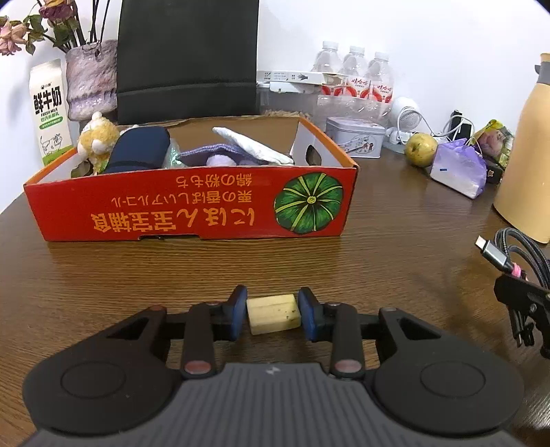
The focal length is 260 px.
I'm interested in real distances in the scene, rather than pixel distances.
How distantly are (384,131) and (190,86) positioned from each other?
358mm

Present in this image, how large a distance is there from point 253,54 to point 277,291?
36.6 cm

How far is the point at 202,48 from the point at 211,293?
0.381 meters

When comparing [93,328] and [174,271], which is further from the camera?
[174,271]

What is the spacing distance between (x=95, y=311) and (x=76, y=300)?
0.082 feet

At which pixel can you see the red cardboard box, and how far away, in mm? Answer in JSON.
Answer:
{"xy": [193, 213], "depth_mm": 204}

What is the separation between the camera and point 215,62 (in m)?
0.348

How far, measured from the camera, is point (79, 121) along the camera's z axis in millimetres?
356

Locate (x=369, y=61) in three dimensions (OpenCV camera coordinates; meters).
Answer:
(0.214, -0.374, 0.454)

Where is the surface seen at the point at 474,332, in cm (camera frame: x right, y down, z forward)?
(15.7, 8.1, 14.2)

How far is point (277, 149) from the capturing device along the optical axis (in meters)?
0.402

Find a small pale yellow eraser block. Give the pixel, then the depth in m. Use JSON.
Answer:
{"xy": [273, 314], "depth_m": 0.140}

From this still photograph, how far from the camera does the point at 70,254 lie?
0.192 m

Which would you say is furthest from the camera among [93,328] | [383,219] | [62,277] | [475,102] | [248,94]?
[475,102]

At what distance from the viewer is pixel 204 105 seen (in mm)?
387

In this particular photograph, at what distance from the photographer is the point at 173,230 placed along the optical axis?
211 millimetres

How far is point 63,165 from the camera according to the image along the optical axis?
22.6 cm

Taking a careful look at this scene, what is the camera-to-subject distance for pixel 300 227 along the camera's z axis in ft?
0.736

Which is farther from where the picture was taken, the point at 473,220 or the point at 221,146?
the point at 473,220
